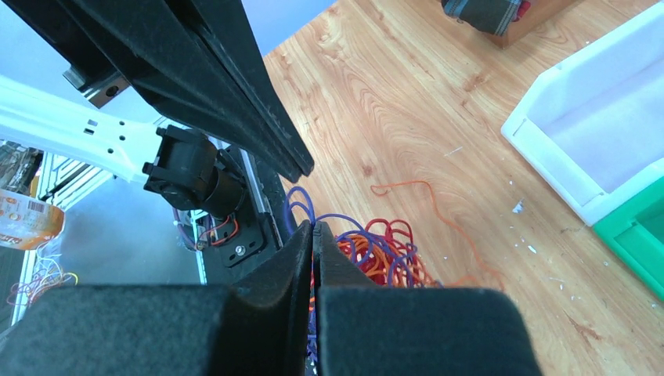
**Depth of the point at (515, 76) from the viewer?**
About 0.390m

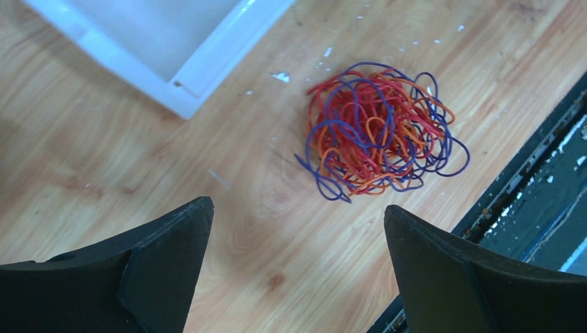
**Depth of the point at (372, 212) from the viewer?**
About 0.275m

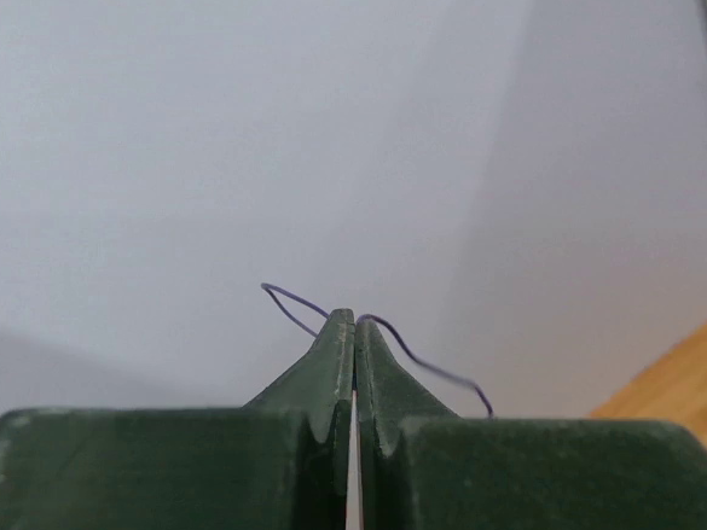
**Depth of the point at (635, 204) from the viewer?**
About 0.822m

